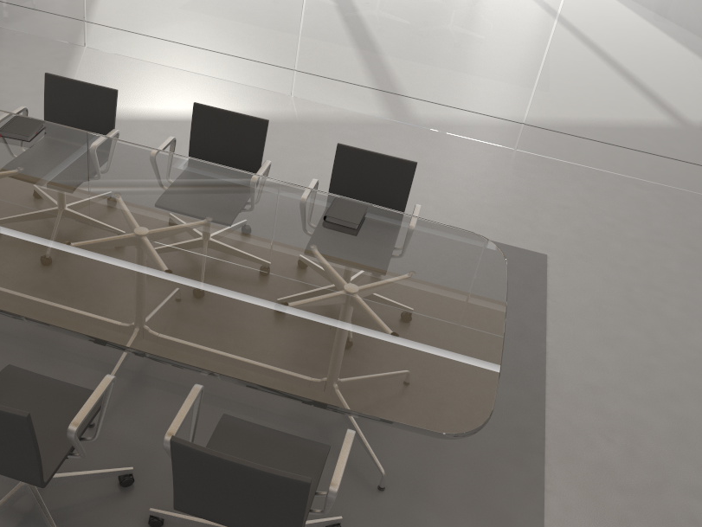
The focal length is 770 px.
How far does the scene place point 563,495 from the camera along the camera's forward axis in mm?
3323

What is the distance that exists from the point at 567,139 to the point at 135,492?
443 centimetres

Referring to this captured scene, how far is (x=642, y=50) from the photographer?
5.61 m

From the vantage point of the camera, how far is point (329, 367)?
8.70ft

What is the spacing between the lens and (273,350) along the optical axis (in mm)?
2668

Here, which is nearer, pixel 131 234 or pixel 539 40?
pixel 131 234

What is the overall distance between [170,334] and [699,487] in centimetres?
246

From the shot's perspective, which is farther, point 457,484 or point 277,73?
point 277,73

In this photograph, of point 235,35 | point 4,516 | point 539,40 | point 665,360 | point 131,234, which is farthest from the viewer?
point 235,35

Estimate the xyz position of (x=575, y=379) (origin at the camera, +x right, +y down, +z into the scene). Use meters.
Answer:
(1.14, 0.59, 3.97)

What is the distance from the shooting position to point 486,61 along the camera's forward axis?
5.88 meters

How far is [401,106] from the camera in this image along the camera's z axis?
621cm

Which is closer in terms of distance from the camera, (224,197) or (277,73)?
(224,197)

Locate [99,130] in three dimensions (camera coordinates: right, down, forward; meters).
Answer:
(-1.38, -0.73, 4.13)

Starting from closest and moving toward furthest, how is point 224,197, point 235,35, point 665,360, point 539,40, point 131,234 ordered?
point 131,234 < point 224,197 < point 665,360 < point 539,40 < point 235,35

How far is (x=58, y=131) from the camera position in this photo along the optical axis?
12.2 ft

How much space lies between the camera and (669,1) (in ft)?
17.7

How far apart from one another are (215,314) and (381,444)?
1.06 meters

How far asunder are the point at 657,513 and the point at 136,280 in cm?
238

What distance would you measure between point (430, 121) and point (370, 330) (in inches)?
146

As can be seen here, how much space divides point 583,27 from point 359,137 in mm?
1797

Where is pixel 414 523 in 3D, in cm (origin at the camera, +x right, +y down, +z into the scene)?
(25, 103, 306)

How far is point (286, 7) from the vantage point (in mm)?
5980
